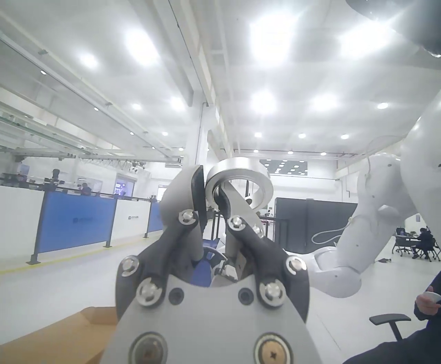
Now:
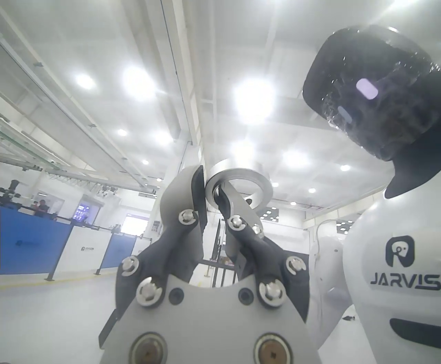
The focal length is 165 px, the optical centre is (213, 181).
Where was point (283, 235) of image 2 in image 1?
[312, 188]
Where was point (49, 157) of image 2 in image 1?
[78, 143]
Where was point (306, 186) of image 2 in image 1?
[337, 133]
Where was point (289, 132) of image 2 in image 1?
[315, 71]
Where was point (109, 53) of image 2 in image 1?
[105, 23]
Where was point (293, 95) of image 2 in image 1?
[315, 25]
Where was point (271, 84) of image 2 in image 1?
[289, 17]
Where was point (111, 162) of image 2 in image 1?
[133, 139]
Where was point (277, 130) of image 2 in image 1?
[301, 72]
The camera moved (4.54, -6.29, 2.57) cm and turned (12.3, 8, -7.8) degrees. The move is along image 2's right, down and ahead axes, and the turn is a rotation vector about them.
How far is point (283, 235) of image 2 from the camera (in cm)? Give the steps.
In image 1: (312, 188)
Lens distortion: small
Corrected for the turn = (312, 188) rotated by (-12.3, -8, 7.8) degrees = (282, 234)
Disparity in x = 282 - 283 = -1 px, too small to triangulate
Depth ~ 771.3 cm
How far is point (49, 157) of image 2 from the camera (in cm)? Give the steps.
In image 1: (78, 143)
Lens distortion: too large to triangulate
Depth ~ 534.6 cm
